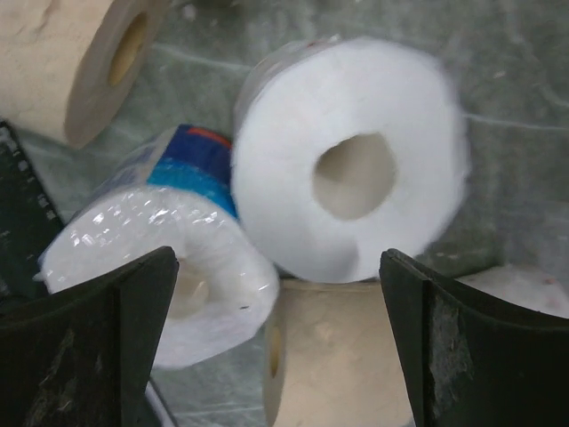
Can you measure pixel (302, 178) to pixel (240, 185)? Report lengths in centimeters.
2.7 cm
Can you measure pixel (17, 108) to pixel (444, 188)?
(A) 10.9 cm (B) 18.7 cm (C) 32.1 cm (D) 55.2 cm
(B)
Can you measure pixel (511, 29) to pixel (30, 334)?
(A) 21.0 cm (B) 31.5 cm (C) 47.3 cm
(B)
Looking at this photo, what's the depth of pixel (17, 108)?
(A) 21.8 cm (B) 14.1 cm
(B)
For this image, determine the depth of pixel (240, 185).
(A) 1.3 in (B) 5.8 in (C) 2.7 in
(B)
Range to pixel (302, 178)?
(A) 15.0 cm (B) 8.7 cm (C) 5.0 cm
(A)
